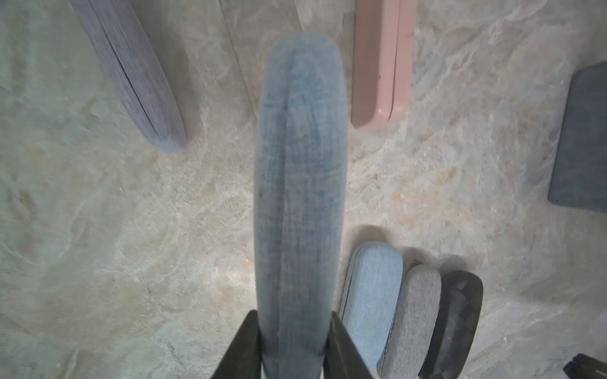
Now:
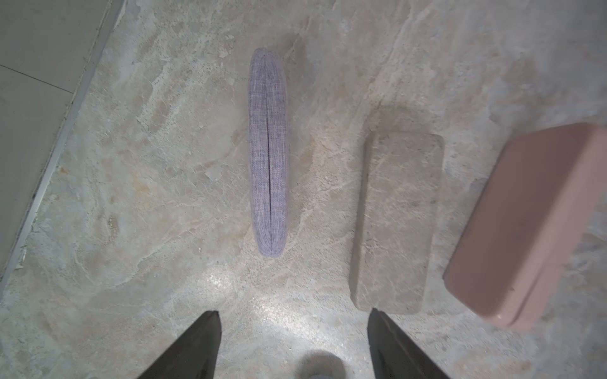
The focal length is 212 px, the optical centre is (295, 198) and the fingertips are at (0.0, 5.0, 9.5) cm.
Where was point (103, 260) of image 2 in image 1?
[35, 239]
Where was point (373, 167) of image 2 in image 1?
[231, 27]
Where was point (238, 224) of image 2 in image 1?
[146, 150]
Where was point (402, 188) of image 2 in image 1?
[266, 37]
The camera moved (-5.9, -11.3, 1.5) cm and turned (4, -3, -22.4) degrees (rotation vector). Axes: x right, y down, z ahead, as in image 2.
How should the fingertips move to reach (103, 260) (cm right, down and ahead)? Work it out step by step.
Match in image 1: (35, 239)
Lens distortion: small
With the camera's turn undone = (35, 239) rotated by (-4, 3, 22.4) degrees = (62, 157)
Parallax in y = 157 − 260 = -103 px
Pixels from centre = 157 − 198 = -41 px
Depth = (focal length × move down − pixels from centre × move ahead) ÷ parallax = (212 × (-11.3) − (-41) × 1.5) ÷ (-103) = (-2395.6 − (-61.5)) ÷ (-103) = -2334.1 ÷ (-103) = 22.7 cm
Right of the camera ≈ -20.5 cm
Down from the camera ≈ 6.2 cm
Offset = (right, down, depth) − fingertips = (-20.5, 6.2, 22.7) − (0.0, 5.0, 9.5) = (-20.5, 1.2, 13.2) cm
Would closing now pinch that exact spot? no
